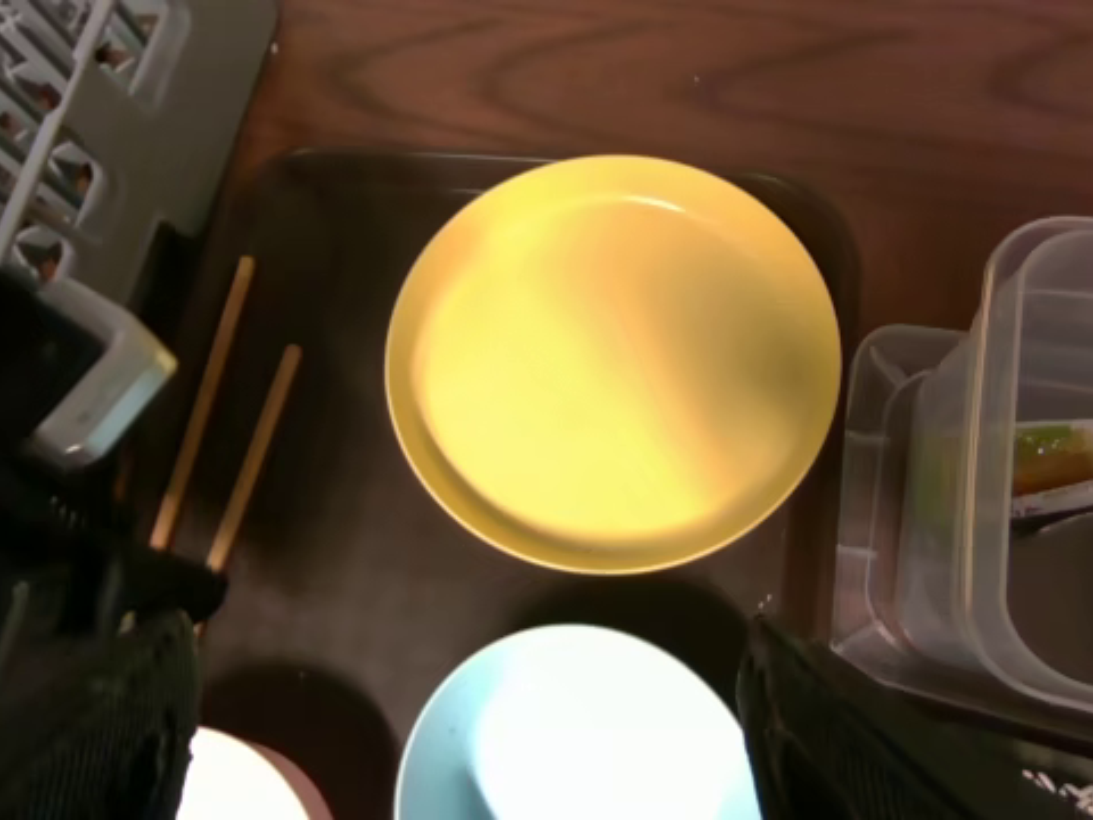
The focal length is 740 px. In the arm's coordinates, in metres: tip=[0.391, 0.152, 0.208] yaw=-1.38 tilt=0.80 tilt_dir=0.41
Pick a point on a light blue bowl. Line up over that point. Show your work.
Light blue bowl: at (574, 727)
Going straight down, the gripper lands at: (576, 676)
Error right in the image ≈ -0.002 m
Error up in the image ≈ -0.018 m
Image right, in the arm's axes = (cos(yaw), sin(yaw)) = (cos(-1.38), sin(-1.38)) = (0.190, -0.982)
Image up, in the arm's axes = (-sin(yaw), cos(yaw)) = (0.982, 0.190)
Move = error right * image right + error up * image up = -0.002 * (0.190, -0.982) + (-0.018) * (0.982, 0.190) = (-0.018, -0.001) m
New position = tip + move = (0.391, 0.152) + (-0.018, -0.001) = (0.373, 0.151) m
Length of the move = sqrt((-0.018)^2 + (-0.001)^2) = 0.018 m
Already lined up (within 0.02 m)? 0.018 < 0.02, so yes
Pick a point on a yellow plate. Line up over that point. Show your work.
Yellow plate: at (615, 349)
Going straight down, the gripper lands at: (576, 676)
Error right in the image ≈ 0.022 m
Error up in the image ≈ 0.135 m
Image right, in the arm's axes = (cos(yaw), sin(yaw)) = (cos(-1.38), sin(-1.38)) = (0.190, -0.982)
Image up, in the arm's axes = (-sin(yaw), cos(yaw)) = (0.982, 0.190)
Move = error right * image right + error up * image up = 0.022 * (0.190, -0.982) + 0.135 * (0.982, 0.190) = (0.137, 0.004) m
New position = tip + move = (0.391, 0.152) + (0.137, 0.004) = (0.528, 0.156) m
Length of the move = sqrt(0.137^2 + 0.004^2) = 0.137 m
Already lined up (within 0.02 m)? 0.137 >= 0.02, so no
